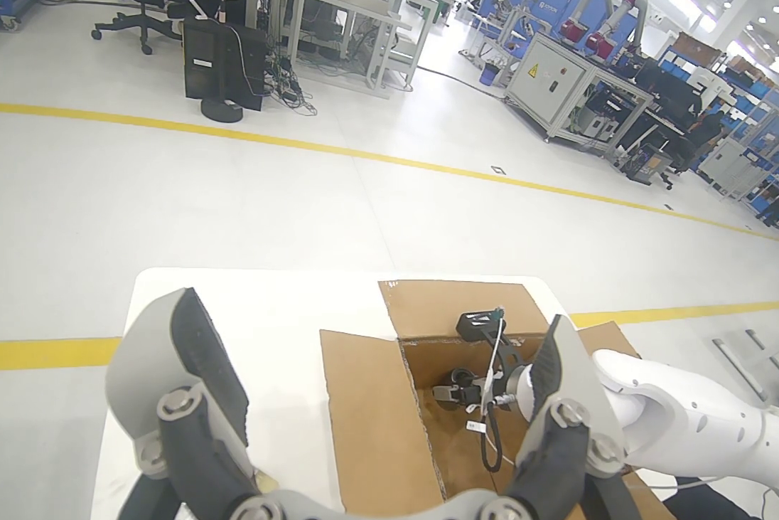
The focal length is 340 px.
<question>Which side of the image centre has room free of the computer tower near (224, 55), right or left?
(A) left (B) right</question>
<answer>B</answer>
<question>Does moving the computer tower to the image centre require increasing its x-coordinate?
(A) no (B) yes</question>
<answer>B</answer>
